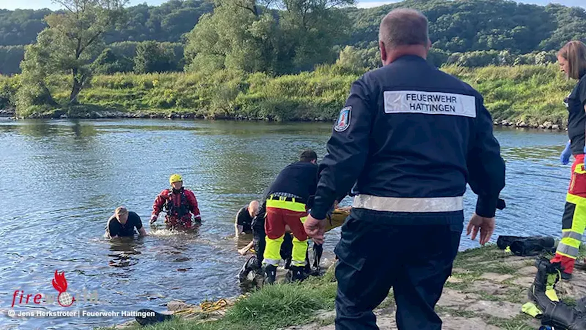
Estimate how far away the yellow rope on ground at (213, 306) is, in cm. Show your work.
Endpoints: (200, 308), (228, 303)
Actual span ~ 29.8 cm
Span in the image = sqrt((228 - 200)**2 + (308 - 303)**2) = 28 px
Focal length ~ 560 px
Distance from the camera = focal length * actual span / span in the image = 560 * 29.8 / 28 = 596.0 cm
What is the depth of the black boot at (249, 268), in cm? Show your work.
Endpoints: (238, 278), (257, 259)
Actual span ~ 35.4 cm
Span in the image = sqrt((257 - 238)**2 + (278 - 259)**2) = 27 px
Distance from the camera = focal length * actual span / span in the image = 560 * 35.4 / 27 = 734.2 cm
